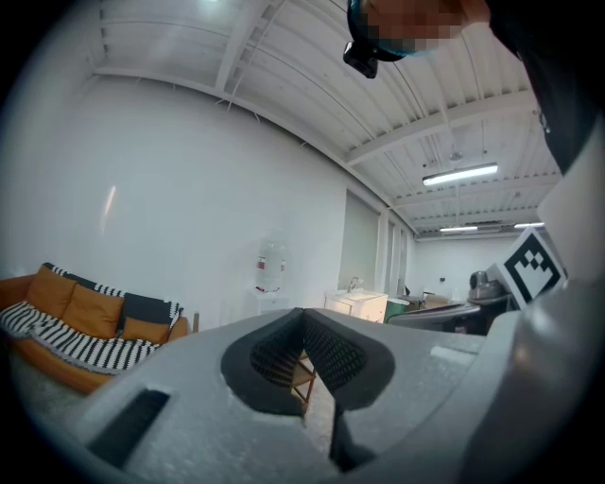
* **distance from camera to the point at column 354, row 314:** 150.2 cm
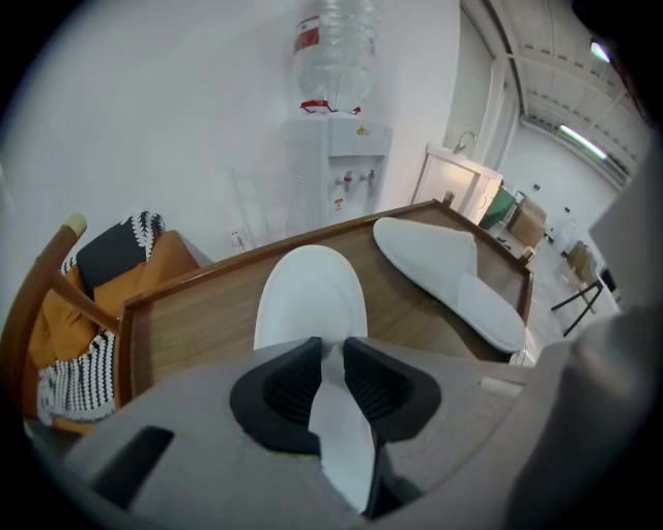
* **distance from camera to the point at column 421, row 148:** 88.0 cm
